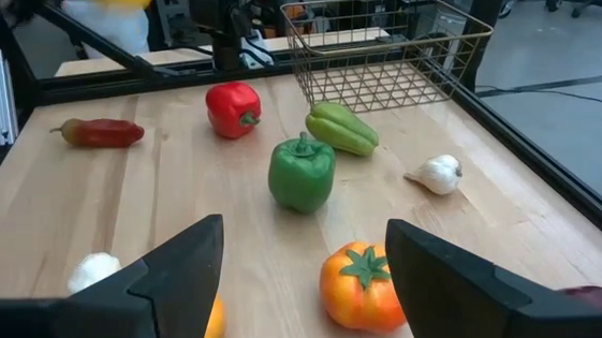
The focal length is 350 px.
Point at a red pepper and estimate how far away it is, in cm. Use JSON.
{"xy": [234, 105], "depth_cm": 49.2}
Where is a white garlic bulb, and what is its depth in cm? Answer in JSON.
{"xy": [439, 173], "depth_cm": 40.8}
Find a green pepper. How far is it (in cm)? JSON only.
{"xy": [303, 157], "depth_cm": 37.9}
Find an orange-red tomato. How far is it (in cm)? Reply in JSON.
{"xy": [361, 302], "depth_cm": 27.6}
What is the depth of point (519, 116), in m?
2.05
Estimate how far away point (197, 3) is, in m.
0.58
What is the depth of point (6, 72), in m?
0.56
